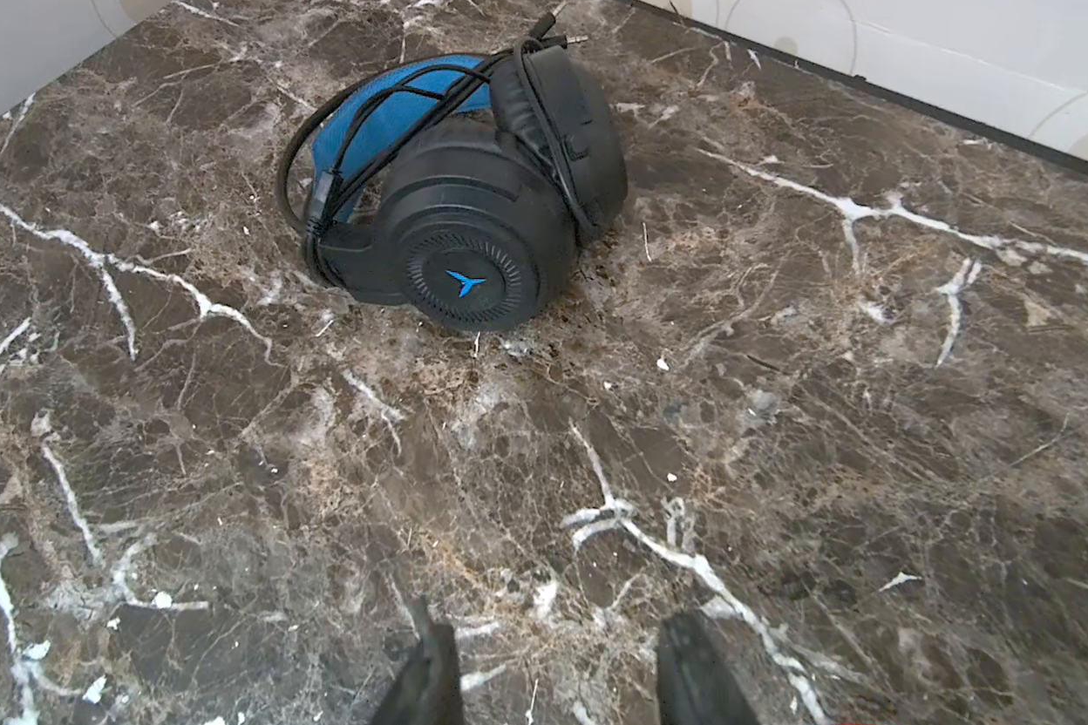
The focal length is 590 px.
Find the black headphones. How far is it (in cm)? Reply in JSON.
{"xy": [501, 194], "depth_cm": 26.1}
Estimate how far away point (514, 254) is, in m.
0.270
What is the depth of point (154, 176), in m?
0.429
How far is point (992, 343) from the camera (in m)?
0.298
